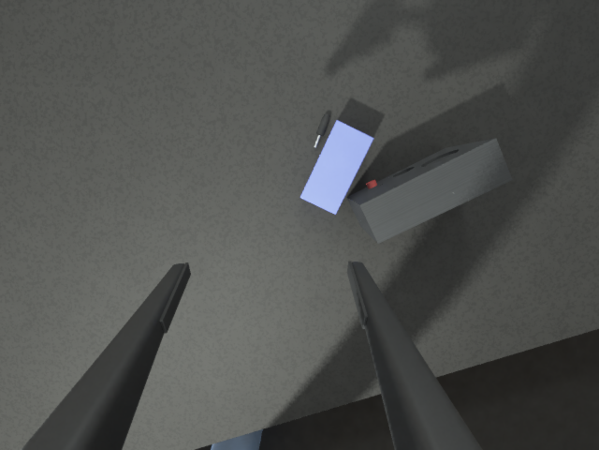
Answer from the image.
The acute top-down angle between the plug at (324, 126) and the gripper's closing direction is 69 deg.
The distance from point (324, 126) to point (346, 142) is 0.054 m.
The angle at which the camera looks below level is 80 deg.
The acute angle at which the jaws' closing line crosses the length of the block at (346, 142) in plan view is 65 deg.
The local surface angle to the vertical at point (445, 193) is 90 deg.
